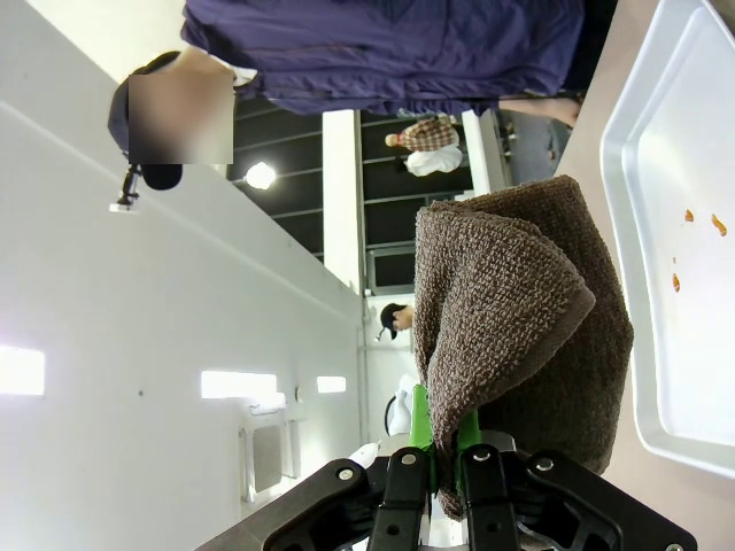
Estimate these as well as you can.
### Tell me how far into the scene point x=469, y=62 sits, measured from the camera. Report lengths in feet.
1.8 feet

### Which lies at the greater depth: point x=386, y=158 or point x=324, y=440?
Point x=386, y=158

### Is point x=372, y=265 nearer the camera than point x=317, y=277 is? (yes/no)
No

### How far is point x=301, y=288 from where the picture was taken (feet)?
14.2 feet

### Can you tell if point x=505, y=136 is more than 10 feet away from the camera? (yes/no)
Yes

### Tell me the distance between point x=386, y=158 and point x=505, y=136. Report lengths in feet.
10.3 feet

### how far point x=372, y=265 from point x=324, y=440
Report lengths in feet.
10.8 feet

